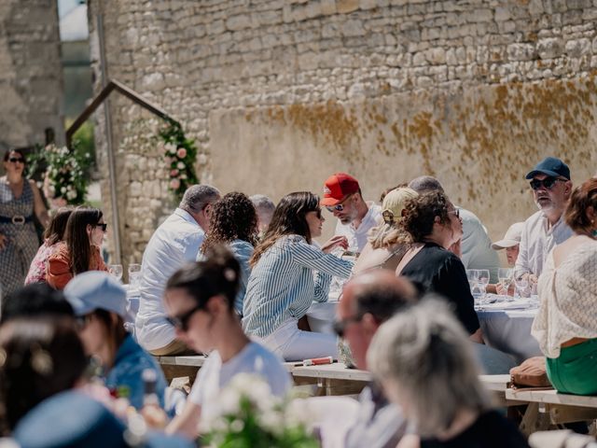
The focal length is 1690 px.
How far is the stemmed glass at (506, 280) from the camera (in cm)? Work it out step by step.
Edges: (507, 267), (504, 295)
Physical span: about 16.9 cm
Span in pixels = sqrt((507 - 504)^2 + (295 - 267)^2) = 28 px
Distance from the camera = focal length * physical span / span in pixels = 1690 * 16.9 / 28 = 1020.0 cm
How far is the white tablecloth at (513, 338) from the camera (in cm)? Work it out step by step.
Edges: (477, 311), (534, 311)
Physical span: about 30.6 cm
Span in pixels = 534 - 477 = 57 px
Distance from the camera = focal length * physical span / span in pixels = 1690 * 30.6 / 57 = 907.3 cm
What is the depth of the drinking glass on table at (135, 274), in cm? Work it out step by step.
Edges: (134, 263), (134, 289)
Physical span: about 19.3 cm
Span in pixels = 289 - 263 = 26 px
Distance from the camera = focal length * physical span / span in pixels = 1690 * 19.3 / 26 = 1254.5 cm
